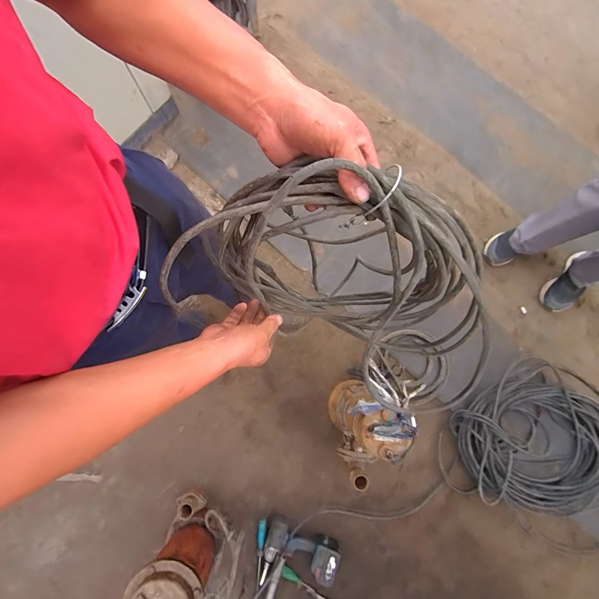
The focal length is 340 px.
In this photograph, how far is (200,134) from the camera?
142.6cm

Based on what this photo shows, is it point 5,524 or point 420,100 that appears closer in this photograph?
point 5,524

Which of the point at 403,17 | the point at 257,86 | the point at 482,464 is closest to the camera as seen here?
the point at 257,86

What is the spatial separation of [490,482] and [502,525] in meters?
0.212

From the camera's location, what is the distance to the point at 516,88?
4.899 feet

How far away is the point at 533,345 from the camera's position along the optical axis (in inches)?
51.34

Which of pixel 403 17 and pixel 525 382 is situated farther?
pixel 403 17

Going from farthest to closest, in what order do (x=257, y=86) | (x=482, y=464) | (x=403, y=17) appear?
(x=403, y=17)
(x=482, y=464)
(x=257, y=86)

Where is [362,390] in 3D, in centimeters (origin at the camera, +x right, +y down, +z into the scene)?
(20.5, 30.1, 112.5)

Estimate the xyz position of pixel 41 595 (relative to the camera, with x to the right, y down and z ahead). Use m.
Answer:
(-0.827, 0.946, 1.074)

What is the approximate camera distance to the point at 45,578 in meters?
1.091

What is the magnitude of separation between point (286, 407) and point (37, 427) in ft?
3.502

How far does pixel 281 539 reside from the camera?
3.683ft

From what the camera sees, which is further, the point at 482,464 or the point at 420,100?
the point at 420,100

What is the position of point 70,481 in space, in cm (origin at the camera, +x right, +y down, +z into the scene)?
(-79.7, 63.2, 117.1)

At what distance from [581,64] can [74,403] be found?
2149 millimetres

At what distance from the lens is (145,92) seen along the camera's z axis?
120.3 centimetres

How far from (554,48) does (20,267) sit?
2.129m

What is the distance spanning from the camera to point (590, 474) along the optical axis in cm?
108.4

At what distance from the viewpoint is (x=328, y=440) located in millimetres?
1216

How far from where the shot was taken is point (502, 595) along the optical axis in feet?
3.745

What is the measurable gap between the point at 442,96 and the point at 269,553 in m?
1.965

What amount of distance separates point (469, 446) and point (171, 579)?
944 millimetres
